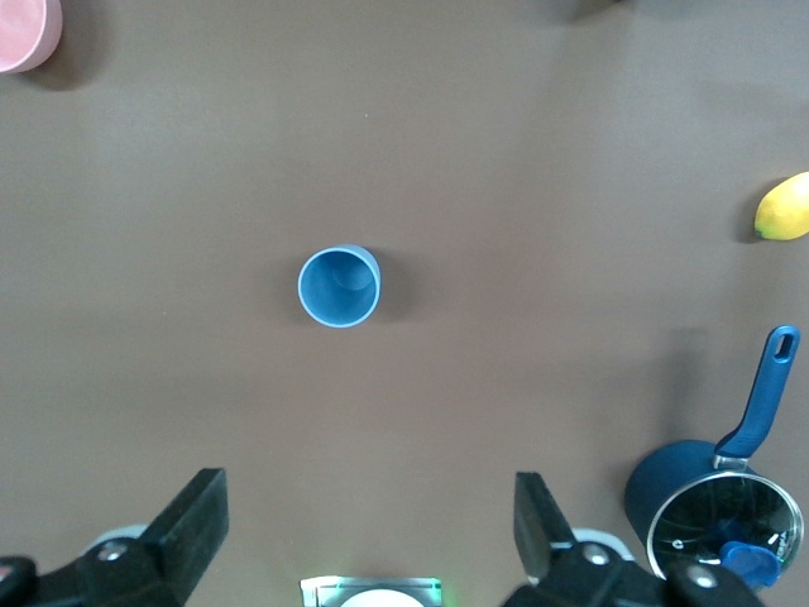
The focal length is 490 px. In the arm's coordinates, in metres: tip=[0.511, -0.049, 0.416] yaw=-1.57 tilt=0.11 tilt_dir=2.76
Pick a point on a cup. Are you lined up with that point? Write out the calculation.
Cup: at (341, 277)
Spot straight below the gripper: (409, 279)
Offset right in the picture ≈ -0.079 m
Offset up in the picture ≈ 0.003 m
Picture right, in the arm's axes = (cos(yaw), sin(yaw)) = (cos(-1.57), sin(-1.57)) = (0.001, -1.000)
Picture up, in the arm's axes = (-sin(yaw), cos(yaw)) = (1.000, 0.001)
Move = offset right * picture right + offset up * picture up = -0.079 * (0.001, -1.000) + 0.003 * (1.000, 0.001) = (0.003, 0.079) m
New position = tip + move = (0.511, -0.049) + (0.003, 0.079) = (0.514, 0.030) m
Length of the move = sqrt(0.003^2 + 0.079^2) = 0.079 m
Lined up (within 0.02 m)? 0.079 >= 0.02, so no
